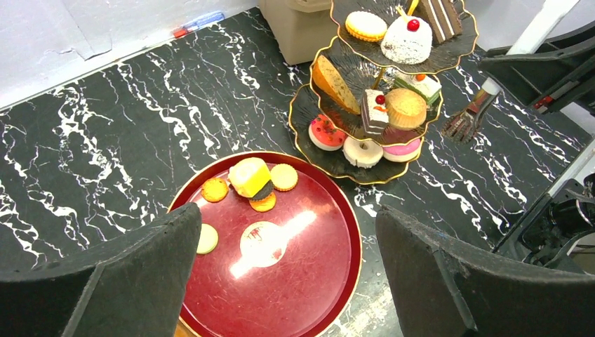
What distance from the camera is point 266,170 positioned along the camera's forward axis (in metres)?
0.481

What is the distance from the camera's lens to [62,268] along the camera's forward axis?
6.9 cm

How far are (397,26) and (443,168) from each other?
0.339 metres

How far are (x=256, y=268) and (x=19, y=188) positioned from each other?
0.391 metres

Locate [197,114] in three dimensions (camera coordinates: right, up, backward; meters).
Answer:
(-0.175, 0.105, -0.562)

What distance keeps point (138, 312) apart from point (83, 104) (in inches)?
23.05

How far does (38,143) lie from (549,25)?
0.732m

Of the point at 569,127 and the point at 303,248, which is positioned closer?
the point at 303,248

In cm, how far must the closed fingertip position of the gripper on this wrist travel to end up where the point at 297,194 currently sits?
36.5

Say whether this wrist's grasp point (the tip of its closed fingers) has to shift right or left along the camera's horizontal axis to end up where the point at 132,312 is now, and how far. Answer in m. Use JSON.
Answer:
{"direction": "left", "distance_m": 0.043}

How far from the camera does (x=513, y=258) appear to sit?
1.685 feet

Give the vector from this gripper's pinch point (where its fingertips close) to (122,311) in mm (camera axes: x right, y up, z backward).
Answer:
(-43, -20, 69)

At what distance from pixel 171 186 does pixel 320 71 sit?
29.8 centimetres

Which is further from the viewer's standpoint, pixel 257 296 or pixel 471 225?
pixel 471 225

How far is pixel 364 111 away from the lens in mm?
430

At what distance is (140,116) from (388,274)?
0.542 metres

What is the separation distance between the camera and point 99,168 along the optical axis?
0.497 metres

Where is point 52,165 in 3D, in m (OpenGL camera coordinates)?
(-0.390, 0.010, -0.489)

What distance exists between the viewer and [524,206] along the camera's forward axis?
0.561m

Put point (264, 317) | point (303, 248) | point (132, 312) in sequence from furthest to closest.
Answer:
point (303, 248) > point (264, 317) > point (132, 312)

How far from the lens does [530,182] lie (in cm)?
58.6

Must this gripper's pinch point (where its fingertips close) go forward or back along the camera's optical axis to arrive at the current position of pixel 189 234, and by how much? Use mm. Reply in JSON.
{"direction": "back", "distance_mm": 18}

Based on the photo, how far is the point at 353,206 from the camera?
520mm

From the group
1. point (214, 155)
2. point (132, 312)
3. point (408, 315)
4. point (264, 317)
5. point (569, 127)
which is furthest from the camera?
point (569, 127)

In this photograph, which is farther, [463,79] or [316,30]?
[463,79]

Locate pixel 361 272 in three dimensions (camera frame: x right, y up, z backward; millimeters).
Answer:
(109, -159, -475)

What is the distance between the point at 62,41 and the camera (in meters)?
0.531
